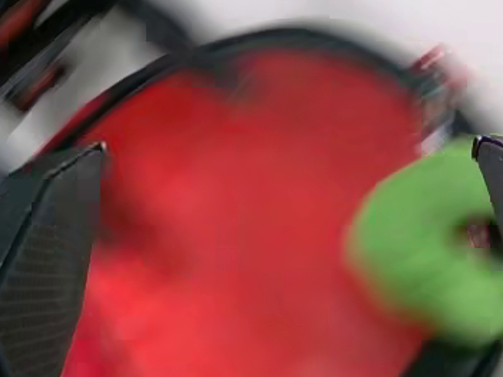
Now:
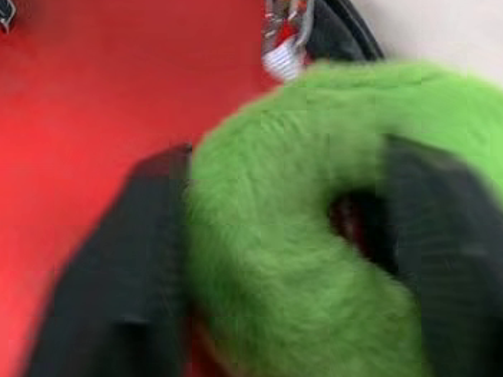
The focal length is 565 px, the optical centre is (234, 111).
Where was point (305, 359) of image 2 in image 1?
[442, 300]
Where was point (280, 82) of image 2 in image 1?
[425, 154]
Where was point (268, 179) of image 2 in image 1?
[420, 210]
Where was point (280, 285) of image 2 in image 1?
[428, 263]
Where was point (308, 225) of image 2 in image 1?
[443, 234]
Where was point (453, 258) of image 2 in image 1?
on the gripper
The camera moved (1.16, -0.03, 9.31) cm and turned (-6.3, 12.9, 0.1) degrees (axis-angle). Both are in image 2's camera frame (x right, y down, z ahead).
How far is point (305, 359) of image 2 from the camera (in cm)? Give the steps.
Same point in image 1: (442, 300)
Lens distortion: small
With the camera's turn undone = (442, 300) rotated by (6.3, -12.9, -0.1) degrees = (303, 225)
Shift in y = 225 - 359 = -134 px
Pixels from centre = 225 - 111 = 114 px
Depth = (focal length · move down - pixels from centre · move ahead) / shift = (565 · (-0.03) - 114 · 9.31) / (-134) = (-16.95 - 1061.34) / (-134) = -1078.29 / (-134) = 8.0 cm
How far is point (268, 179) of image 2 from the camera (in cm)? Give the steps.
Same point in image 1: (420, 210)
Lens distortion: small
With the camera's turn undone = (420, 210) rotated by (6.3, -12.9, -0.1) degrees = (285, 143)
Shift in y = 143 - 179 = -36 px
Pixels from centre = 143 - 111 = 32 px
Depth = (focal length · move down - pixels from centre · move ahead) / shift = (565 · (-0.03) - 32 · 9.31) / (-36) = (-16.95 - 297.92) / (-36) = -314.87 / (-36) = 8.7 cm
